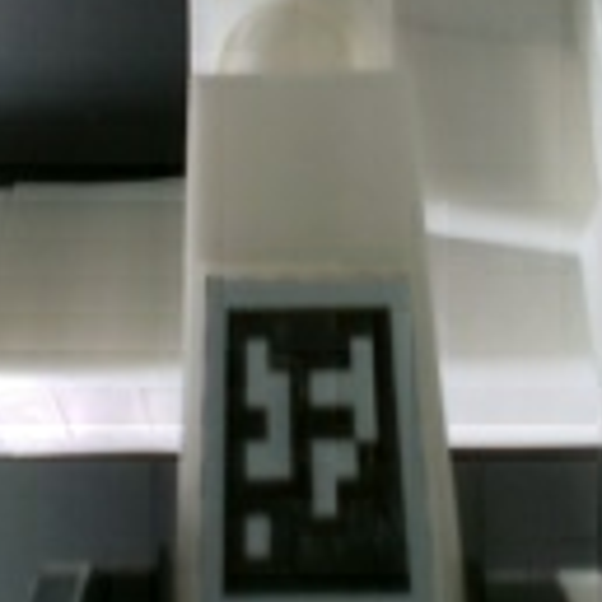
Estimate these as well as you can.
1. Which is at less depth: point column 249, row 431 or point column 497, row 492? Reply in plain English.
Out of point column 249, row 431 and point column 497, row 492, closest to the camera is point column 249, row 431.
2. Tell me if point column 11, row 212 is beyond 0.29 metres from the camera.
No
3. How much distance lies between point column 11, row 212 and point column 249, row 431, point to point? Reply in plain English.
Point column 11, row 212 and point column 249, row 431 sit about 0.124 metres from each other.
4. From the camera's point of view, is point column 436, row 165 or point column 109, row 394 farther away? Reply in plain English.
Of point column 109, row 394 and point column 436, row 165, the camera is farther from point column 109, row 394.
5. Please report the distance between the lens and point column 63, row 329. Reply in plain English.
The camera is separated from point column 63, row 329 by 0.166 metres.
